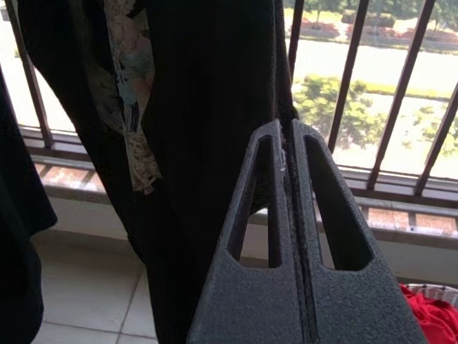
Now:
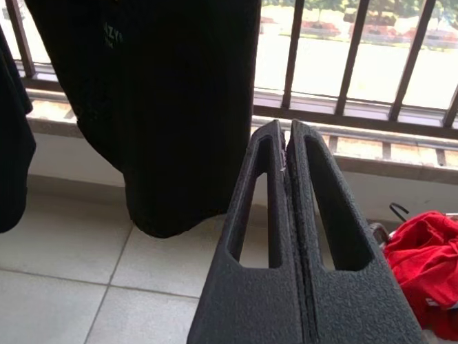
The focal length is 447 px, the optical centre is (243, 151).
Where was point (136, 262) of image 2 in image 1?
[144, 311]
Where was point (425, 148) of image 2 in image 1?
[399, 212]
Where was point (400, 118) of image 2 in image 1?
[377, 185]
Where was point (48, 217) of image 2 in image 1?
[62, 267]
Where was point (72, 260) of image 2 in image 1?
[86, 309]
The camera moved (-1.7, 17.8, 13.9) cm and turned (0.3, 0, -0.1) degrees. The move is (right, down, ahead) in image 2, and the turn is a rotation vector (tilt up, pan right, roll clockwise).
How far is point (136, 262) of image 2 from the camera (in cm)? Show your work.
In image 1: (144, 311)
Lens distortion: small
Corrected for the turn = (144, 311) rotated by (-0.3, 0, 0.1) degrees = (144, 313)
Shift in y = 313 - 262 = 51 px
Pixels from centre = 313 - 151 = 162 px
Depth = (focal length * move down - pixels from centre * move ahead) / shift = (447 * 17.8 - 162 * 13.9) / 51 = (7956.6 - 2251.8) / 51 = 5704.8 / 51 = 111.9 cm
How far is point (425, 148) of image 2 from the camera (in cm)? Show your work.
In image 1: (399, 212)
Lens distortion: small
Corrected for the turn = (399, 212) rotated by (-0.3, 0, 0.1) degrees = (399, 215)
Shift in y = 215 - 148 = 67 px
Pixels from centre = 215 - 151 = 64 px
Depth = (focal length * move down - pixels from centre * move ahead) / shift = (447 * 17.8 - 64 * 13.9) / 67 = (7956.6 - 889.6) / 67 = 7067 / 67 = 105.5 cm
